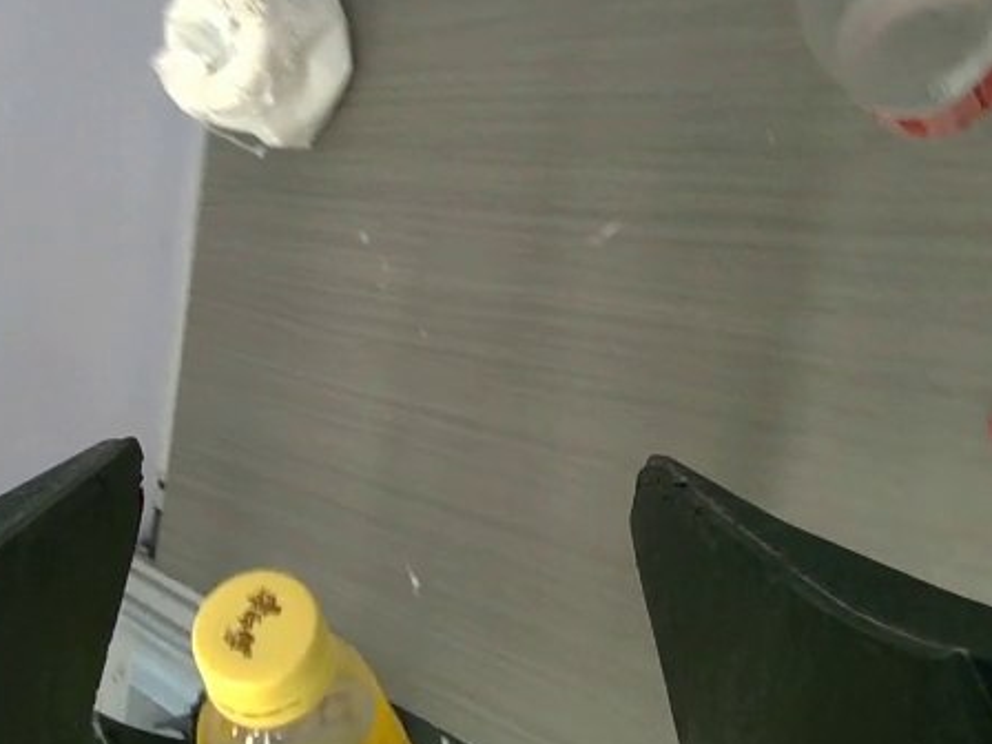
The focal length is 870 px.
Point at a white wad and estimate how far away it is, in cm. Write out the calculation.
Pixel: (253, 58)
Edges: (166, 12), (347, 84)
Apparent size = sqrt((347 - 166)**2 + (84 - 12)**2) = 195 px
Actual size ~ 15.3 cm
Distance = focal length * actual size / apparent size = 870 * 15.3 / 195 = 68.3 cm
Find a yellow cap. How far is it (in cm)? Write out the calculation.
Pixel: (264, 645)
Edges: (237, 577), (289, 721)
Apparent size = sqrt((289 - 237)**2 + (721 - 577)**2) = 153 px
Actual size ~ 3.5 cm
Distance = focal length * actual size / apparent size = 870 * 3.5 / 153 = 19.9 cm
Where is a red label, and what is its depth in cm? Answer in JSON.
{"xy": [982, 100], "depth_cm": 37.8}
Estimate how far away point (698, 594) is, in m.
0.116
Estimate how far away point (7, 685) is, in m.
0.101
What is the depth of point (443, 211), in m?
0.642
